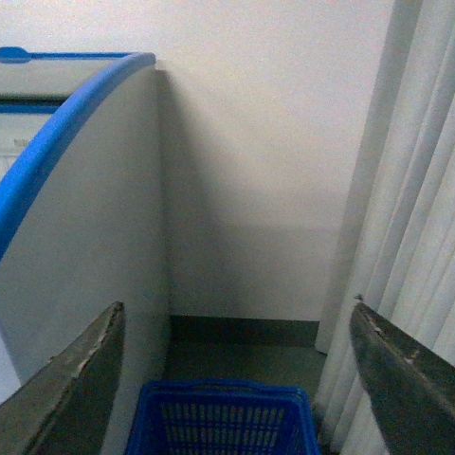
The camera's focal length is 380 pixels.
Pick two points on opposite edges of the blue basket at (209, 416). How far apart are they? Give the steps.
Real size ≈ 32.2 cm
Opposite edges: (136, 417), (311, 417)
Size in the image = 311 - 136 = 175 px
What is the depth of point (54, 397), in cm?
6.7
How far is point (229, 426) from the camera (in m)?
0.81
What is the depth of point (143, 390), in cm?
73.0
